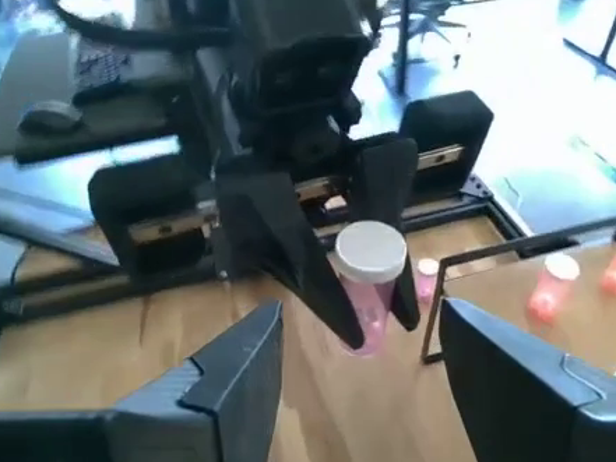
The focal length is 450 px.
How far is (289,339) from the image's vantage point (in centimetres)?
57.3

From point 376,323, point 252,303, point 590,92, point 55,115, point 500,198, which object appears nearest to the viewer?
point 376,323

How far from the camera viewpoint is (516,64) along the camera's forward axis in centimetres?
290.0

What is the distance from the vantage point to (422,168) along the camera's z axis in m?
0.230

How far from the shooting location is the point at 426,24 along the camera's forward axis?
116.85 inches

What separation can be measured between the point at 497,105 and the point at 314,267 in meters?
2.737

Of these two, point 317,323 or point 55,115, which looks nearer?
point 317,323

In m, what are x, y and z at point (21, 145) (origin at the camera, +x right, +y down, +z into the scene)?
(-0.517, -0.154, 0.836)

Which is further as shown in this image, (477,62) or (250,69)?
(477,62)

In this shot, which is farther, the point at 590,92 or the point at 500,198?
the point at 590,92

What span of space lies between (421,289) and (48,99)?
827mm

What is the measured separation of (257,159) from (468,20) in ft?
12.629

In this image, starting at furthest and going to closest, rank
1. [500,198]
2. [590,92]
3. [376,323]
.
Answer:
[590,92], [500,198], [376,323]

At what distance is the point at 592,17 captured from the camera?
129.18 inches

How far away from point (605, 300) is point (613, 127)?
2.416 m

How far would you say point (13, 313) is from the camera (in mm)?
608

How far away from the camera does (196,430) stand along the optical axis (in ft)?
0.165

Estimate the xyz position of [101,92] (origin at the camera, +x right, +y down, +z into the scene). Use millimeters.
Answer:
(-414, -278, 925)

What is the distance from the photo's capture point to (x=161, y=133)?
2.885 feet

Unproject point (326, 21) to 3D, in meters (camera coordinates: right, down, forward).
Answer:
(0.007, -0.080, 0.174)

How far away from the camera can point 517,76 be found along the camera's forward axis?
2.788 m

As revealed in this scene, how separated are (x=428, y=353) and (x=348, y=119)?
399 mm

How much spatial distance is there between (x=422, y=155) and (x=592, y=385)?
0.570 feet
